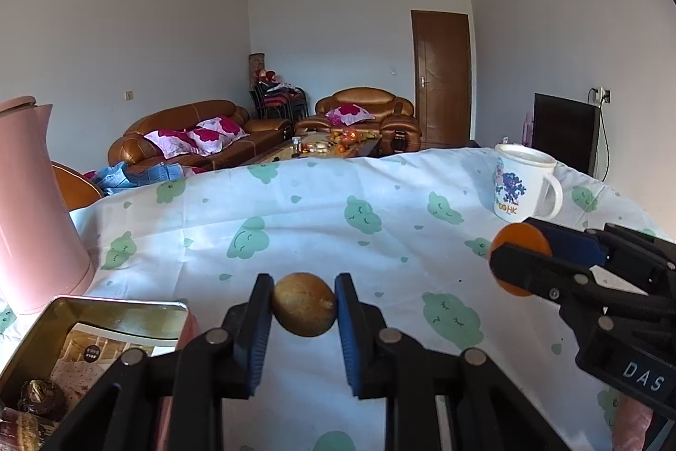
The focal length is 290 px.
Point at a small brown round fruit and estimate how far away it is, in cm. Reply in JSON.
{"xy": [303, 304], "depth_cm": 10.0}
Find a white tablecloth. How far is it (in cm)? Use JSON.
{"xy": [358, 227], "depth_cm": 34.5}
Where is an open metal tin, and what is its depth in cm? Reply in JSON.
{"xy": [79, 339], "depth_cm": 17.7}
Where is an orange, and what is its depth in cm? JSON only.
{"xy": [519, 236], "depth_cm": 11.2}
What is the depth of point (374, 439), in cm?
12.1
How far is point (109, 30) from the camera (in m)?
1.855
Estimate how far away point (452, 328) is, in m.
0.188
